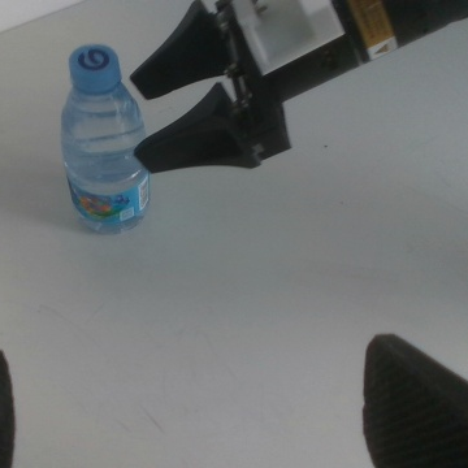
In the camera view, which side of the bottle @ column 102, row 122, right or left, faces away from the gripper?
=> Left.
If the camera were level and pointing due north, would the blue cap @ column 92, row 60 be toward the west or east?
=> West.
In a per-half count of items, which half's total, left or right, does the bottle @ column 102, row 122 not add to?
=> Right.
